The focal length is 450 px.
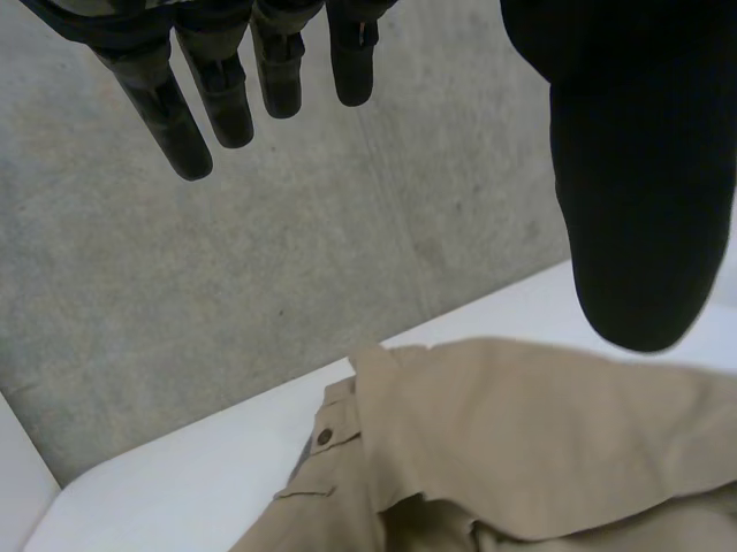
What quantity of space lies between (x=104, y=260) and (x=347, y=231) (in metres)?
0.32

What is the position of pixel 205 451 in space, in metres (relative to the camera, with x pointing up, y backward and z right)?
(-0.212, -0.553, -0.202)

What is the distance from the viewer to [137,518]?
18.40 inches

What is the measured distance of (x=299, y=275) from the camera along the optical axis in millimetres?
648

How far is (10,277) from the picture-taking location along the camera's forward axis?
55.3cm

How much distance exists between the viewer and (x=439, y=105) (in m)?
0.66

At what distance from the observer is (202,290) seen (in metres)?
0.62

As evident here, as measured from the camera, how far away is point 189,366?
2.065ft

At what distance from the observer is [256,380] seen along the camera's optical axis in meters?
0.66

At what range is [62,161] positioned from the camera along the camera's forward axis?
54.7cm

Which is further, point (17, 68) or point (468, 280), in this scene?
point (468, 280)

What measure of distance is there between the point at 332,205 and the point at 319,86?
16.0cm

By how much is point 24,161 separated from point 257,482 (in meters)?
0.47

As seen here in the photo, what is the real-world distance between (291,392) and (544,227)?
47.7cm

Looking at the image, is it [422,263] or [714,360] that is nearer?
[714,360]

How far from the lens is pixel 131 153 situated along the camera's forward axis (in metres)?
0.56

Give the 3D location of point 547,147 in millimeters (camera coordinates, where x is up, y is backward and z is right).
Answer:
(211, -718, 284)

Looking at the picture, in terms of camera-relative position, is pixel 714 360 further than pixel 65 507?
No

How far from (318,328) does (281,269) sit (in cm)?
10.3

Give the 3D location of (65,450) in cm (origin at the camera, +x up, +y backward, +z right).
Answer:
(-23.1, -60.4, -41.1)

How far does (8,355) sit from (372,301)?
48.1 centimetres
